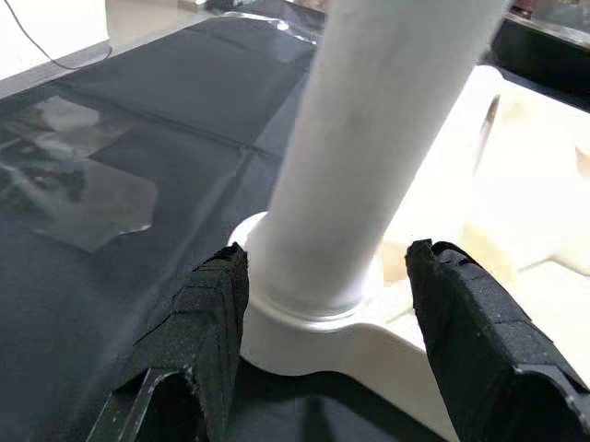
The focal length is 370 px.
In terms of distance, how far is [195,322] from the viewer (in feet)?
0.224

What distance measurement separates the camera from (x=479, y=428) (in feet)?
0.221

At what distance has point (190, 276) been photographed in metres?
0.082

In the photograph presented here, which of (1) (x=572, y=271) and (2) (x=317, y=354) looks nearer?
(2) (x=317, y=354)

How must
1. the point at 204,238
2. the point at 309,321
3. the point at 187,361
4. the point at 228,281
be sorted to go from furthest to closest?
1. the point at 204,238
2. the point at 309,321
3. the point at 228,281
4. the point at 187,361

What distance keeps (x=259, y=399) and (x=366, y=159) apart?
8.8 cm

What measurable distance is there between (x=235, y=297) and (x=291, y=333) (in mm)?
37

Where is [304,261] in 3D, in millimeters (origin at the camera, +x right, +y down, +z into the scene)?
(3, 13, 111)

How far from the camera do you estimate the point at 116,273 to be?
0.480 feet

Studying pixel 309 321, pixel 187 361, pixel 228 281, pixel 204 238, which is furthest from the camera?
pixel 204 238

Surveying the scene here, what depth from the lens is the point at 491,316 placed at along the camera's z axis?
0.221 feet

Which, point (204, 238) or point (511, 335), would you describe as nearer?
point (511, 335)

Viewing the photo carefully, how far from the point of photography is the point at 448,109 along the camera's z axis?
0.288 ft

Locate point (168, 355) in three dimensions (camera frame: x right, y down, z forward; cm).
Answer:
(-2.1, 2.3, 6.2)

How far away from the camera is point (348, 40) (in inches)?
3.07

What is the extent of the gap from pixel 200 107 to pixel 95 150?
0.092 m

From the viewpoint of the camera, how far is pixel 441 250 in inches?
3.62

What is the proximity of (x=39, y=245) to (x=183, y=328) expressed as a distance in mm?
113

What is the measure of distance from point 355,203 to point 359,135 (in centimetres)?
1.9

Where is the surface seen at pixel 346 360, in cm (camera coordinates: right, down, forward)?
(1.8, 5.2, 13.7)

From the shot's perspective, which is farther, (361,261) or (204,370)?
(361,261)

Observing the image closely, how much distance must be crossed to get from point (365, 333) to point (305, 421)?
35mm

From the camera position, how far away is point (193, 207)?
0.186 metres
